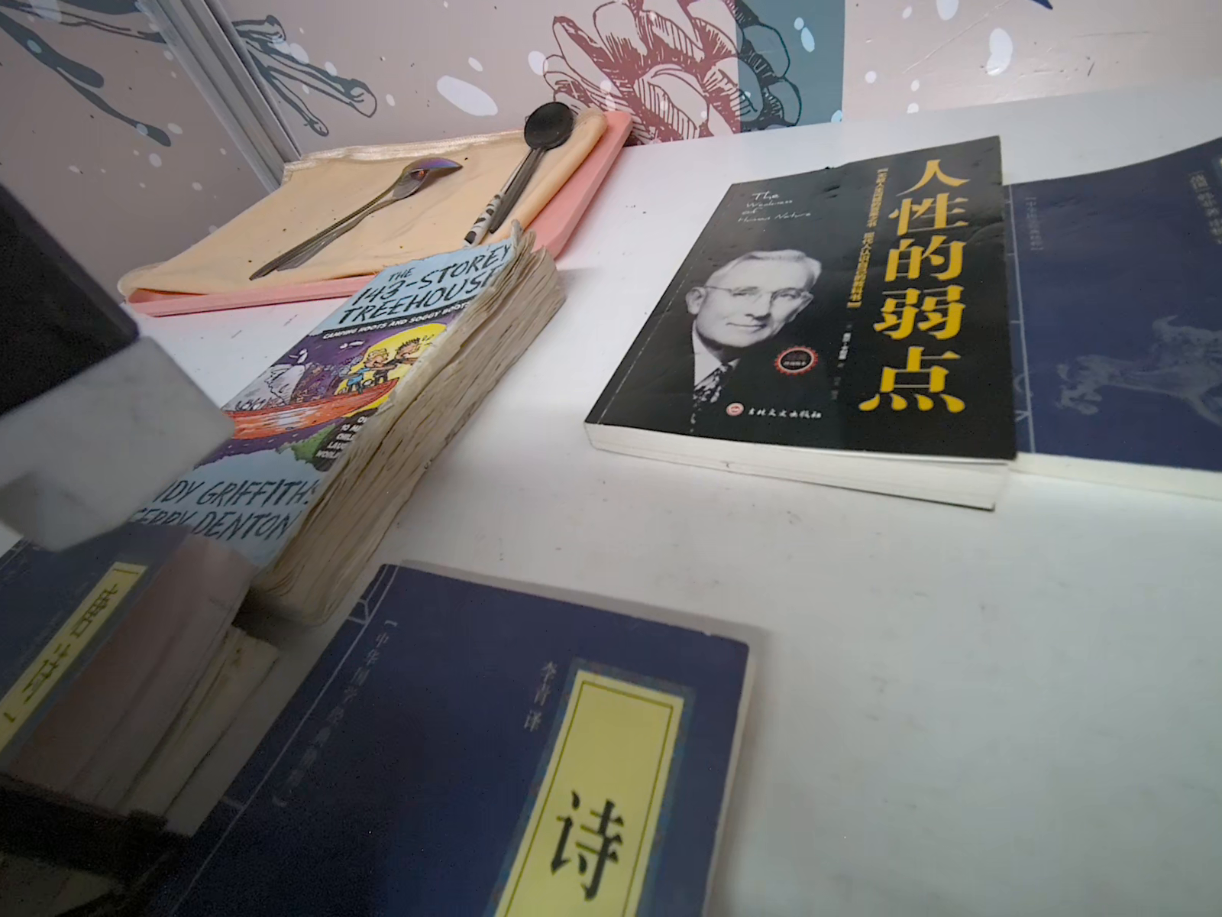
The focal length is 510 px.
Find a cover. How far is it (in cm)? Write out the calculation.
Pixel: (829, 332)
Edges: (651, 313), (1005, 298)
Apparent span = √((1005 - 651)² + (313 - 298)²) = 354 px
Real span ≈ 13.7 cm
Depth = focal length × real span / apparent span = 510 × 13.7 / 354 = 19.7 cm
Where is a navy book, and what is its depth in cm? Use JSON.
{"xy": [493, 766], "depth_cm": 12.1}
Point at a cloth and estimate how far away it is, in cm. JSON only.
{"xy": [329, 183], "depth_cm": 51.0}
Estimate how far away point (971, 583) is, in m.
0.133
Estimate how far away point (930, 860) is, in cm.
10.0
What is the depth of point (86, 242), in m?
0.495
